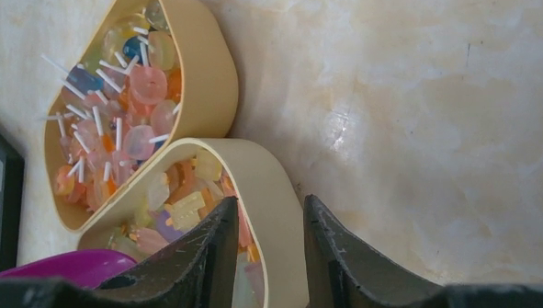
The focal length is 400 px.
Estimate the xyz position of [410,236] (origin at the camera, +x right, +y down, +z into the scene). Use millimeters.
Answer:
(58, 34, 164)

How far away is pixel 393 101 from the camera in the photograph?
0.17 meters

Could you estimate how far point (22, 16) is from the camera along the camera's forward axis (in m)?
0.47

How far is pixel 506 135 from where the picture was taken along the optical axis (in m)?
0.14

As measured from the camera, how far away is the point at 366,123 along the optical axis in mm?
175

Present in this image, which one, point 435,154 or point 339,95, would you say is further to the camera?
point 339,95

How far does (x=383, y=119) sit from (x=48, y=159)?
0.877ft

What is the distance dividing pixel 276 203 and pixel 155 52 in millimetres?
112

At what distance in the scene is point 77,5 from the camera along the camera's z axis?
1.208 feet

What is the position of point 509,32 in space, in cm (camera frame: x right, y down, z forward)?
(8.4, -4.3, 13.6)

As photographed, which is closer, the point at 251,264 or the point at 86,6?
the point at 251,264

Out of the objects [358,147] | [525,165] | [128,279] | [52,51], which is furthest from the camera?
[52,51]

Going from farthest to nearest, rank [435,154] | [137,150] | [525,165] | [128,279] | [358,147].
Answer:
[137,150], [358,147], [435,154], [525,165], [128,279]

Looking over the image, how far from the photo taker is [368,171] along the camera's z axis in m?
0.18

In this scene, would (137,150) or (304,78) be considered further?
(137,150)

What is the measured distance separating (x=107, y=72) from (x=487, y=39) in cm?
21.1

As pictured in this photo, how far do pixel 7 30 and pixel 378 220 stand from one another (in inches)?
21.14

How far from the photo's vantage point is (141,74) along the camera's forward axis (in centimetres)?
22.4

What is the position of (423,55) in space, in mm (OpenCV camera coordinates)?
(61, -40, 157)

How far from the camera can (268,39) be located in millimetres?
212

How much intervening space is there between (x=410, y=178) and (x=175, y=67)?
141mm

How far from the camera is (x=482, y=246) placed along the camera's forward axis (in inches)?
5.73

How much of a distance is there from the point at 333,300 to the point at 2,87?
59.4 centimetres
